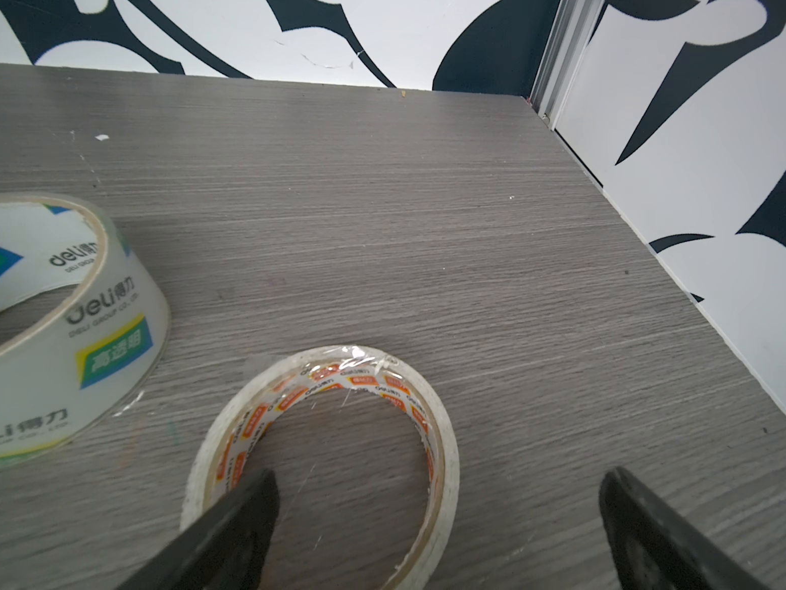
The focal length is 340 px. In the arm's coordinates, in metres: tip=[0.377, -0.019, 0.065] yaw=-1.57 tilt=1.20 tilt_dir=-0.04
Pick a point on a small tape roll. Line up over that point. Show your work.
Small tape roll: pixel (448, 456)
Going straight down, the gripper lands at: (425, 511)
Gap right in the picture ≈ 0.008 m
Gap up in the picture ≈ 0.016 m
Picture right, in the arm's axes = (cos(yaw), sin(yaw)) = (cos(-1.57), sin(-1.57)) = (0.001, -1.000)
Picture up, in the arm's axes = (-sin(yaw), cos(yaw)) = (1.000, 0.001)
Move = gap right × picture right + gap up × picture up = 0.008 × (0.001, -1.000) + 0.016 × (1.000, 0.001) = (0.016, -0.008) m
New position = tip + move = (0.377, -0.019) + (0.016, -0.008) = (0.393, -0.027) m
Length of the move = √(0.016² + (-0.008)²) = 0.018 m
Already lined up (within 0.02 m)? 0.018 < 0.02, so yes
